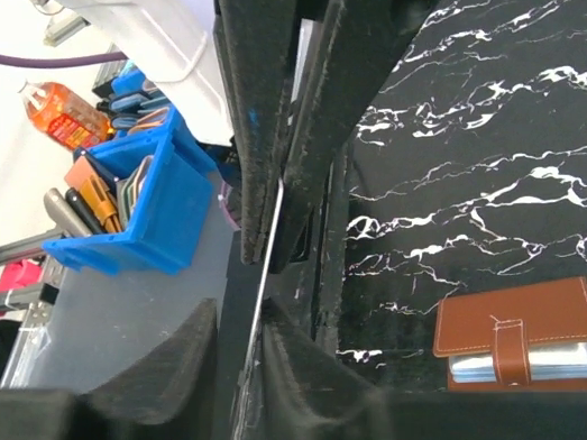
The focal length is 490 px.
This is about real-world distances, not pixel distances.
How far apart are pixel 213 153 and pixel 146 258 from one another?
180 millimetres

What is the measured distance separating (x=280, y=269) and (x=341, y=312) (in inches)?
13.78

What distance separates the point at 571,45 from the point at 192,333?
1.655 feet

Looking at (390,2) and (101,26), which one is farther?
(101,26)

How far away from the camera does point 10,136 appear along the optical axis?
182.6cm

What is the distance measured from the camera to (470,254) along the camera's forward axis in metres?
0.438

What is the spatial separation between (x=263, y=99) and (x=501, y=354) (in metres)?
0.288

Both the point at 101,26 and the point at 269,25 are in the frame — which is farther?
the point at 101,26

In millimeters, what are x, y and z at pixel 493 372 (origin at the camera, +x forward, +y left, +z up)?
(359, -142, -110)

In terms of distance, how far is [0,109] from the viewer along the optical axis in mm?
1929

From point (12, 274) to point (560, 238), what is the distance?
88.1 cm

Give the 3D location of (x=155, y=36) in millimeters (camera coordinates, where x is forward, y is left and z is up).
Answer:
(362, 104, 137)

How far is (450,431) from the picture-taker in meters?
0.034

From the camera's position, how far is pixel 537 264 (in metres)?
0.405

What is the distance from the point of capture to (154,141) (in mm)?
613

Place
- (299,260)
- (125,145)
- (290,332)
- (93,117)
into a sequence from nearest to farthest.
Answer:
1. (290,332)
2. (299,260)
3. (125,145)
4. (93,117)

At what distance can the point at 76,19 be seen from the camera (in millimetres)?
1267

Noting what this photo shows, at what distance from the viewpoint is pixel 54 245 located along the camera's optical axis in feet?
2.088

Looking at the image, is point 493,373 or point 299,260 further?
point 299,260

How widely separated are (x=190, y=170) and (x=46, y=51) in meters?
1.023

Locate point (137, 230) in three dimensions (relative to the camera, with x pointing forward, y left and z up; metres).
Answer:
(0.548, 0.181, -0.012)

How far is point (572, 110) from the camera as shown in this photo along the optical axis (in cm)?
45.4

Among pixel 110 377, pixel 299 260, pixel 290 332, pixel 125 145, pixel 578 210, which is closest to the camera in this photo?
pixel 110 377
